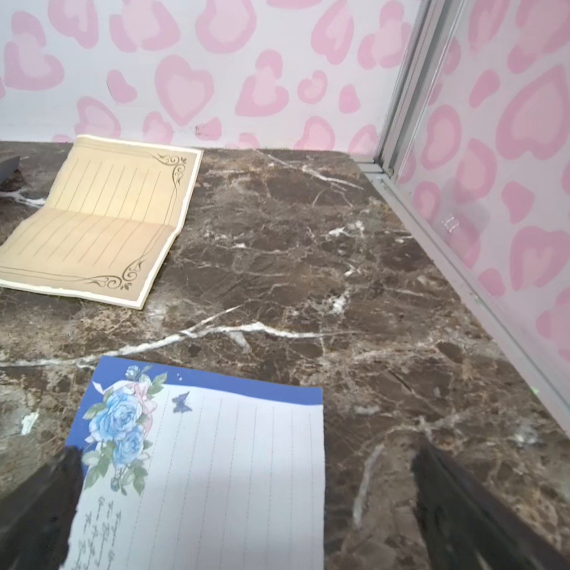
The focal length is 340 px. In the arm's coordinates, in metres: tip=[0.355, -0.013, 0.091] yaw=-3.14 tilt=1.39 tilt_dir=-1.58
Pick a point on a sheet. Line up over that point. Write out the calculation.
Sheet: pixel (88, 248)
Going straight down, the gripper lands at: (236, 559)
Offset right in the image ≈ -0.127 m
Offset up in the image ≈ 0.181 m
Image right, in the arm's axes = (cos(yaw), sin(yaw)) = (cos(-3.14), sin(-3.14)) = (-1.000, -0.002)
Image up, in the arm's axes = (-sin(yaw), cos(yaw)) = (0.002, -1.000)
Move = offset right * image right + offset up * image up = -0.127 * (-1.000, -0.002) + 0.181 * (0.002, -1.000) = (0.127, -0.181) m
Target = tip + move = (0.355, -0.013) + (0.127, -0.181) = (0.482, -0.194) m
Length of the move = sqrt(0.127^2 + (-0.181)^2) = 0.221 m
Already lined up (within 0.02 m)? 0.221 >= 0.02, so no
